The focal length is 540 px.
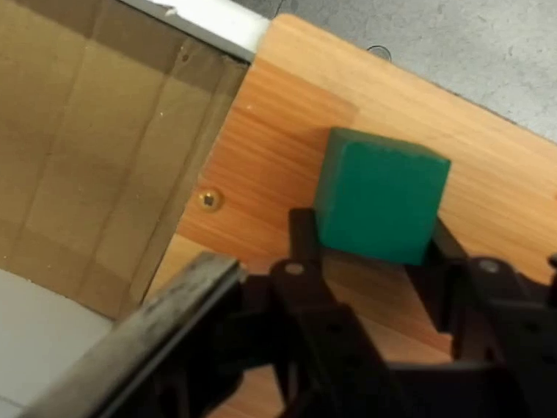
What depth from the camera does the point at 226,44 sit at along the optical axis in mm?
205

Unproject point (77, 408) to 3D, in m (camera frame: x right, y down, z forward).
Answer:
(-0.031, 0.030, 0.083)

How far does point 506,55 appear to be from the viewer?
72.5 centimetres

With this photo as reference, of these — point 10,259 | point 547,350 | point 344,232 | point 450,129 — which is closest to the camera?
point 547,350

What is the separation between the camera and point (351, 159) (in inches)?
5.63

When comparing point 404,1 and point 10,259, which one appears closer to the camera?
point 10,259

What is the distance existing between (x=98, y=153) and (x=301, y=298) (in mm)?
177

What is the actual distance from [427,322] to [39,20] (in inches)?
8.19

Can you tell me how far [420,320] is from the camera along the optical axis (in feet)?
0.584

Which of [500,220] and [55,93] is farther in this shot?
[55,93]

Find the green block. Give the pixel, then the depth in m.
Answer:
[382, 196], 0.145 m

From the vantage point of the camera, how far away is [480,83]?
0.732 metres

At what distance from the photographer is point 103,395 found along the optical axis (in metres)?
0.085

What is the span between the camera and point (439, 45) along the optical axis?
0.720m

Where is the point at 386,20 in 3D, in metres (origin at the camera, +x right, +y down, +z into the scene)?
(0.144, -0.252, 0.712)

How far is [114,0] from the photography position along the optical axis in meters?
0.236

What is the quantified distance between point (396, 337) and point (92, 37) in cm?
18.3

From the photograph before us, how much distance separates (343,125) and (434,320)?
63 mm
